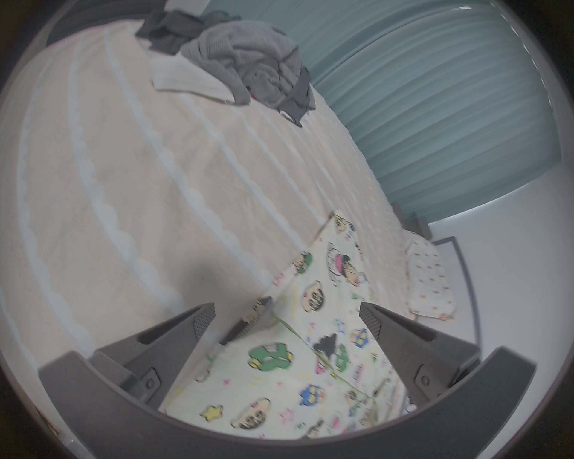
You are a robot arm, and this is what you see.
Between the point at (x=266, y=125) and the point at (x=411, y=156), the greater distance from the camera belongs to the point at (x=411, y=156).
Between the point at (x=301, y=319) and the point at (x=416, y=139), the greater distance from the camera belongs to the point at (x=416, y=139).
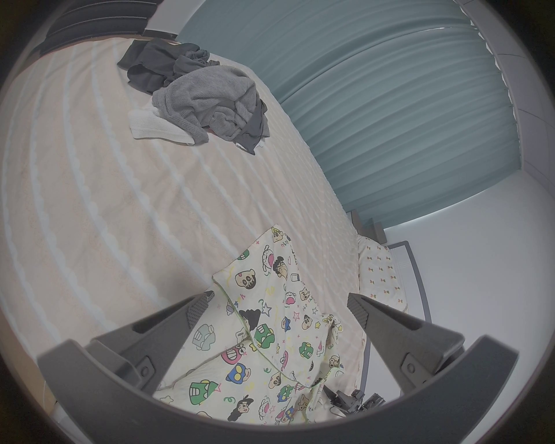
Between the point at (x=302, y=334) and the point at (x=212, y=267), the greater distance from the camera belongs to the point at (x=302, y=334).
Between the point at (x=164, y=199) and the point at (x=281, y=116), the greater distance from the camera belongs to the point at (x=281, y=116).
